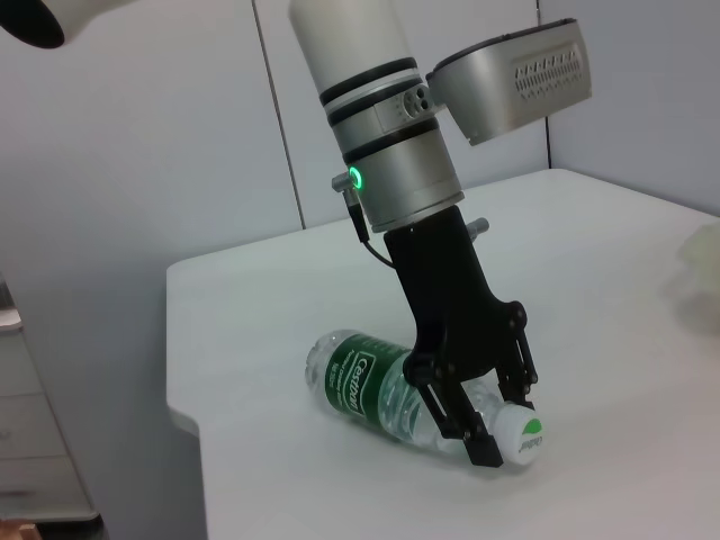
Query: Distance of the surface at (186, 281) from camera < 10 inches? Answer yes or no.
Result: no
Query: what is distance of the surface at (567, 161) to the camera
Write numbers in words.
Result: forty-one inches
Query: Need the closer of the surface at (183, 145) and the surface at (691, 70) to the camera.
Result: the surface at (691, 70)
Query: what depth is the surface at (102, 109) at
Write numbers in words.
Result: thirty-three inches
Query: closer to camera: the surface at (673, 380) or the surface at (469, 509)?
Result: the surface at (469, 509)
